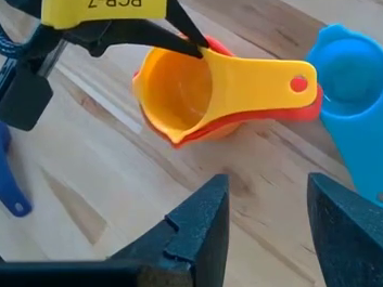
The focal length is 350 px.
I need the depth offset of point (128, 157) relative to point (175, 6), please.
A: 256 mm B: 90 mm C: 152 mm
C
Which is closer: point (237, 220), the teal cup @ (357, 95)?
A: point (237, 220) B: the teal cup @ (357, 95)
B
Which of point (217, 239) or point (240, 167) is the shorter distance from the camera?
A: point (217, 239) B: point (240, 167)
A
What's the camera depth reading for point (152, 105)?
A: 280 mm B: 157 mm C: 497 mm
A
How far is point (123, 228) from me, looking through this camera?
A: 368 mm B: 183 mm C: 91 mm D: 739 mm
A
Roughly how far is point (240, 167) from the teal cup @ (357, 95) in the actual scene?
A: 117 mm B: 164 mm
A
